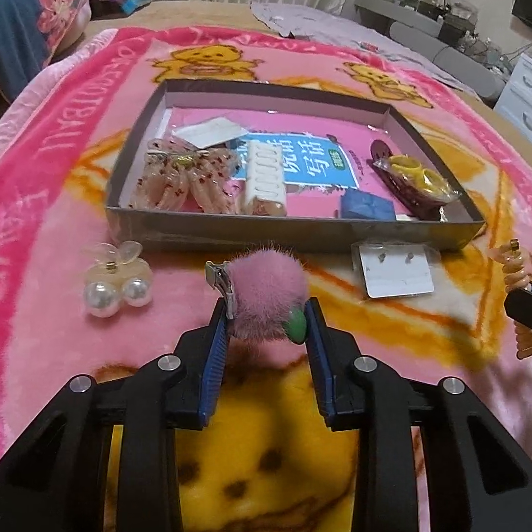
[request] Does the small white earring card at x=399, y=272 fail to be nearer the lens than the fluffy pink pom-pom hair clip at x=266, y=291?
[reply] Yes
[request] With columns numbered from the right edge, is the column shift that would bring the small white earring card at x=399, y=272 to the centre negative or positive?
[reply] Positive
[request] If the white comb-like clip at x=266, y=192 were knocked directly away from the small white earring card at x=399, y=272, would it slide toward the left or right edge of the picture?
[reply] Left
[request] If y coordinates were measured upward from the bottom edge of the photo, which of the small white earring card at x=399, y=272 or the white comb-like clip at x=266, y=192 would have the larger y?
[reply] The white comb-like clip
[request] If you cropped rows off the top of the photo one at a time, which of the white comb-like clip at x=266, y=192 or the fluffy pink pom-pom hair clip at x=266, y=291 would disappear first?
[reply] The white comb-like clip
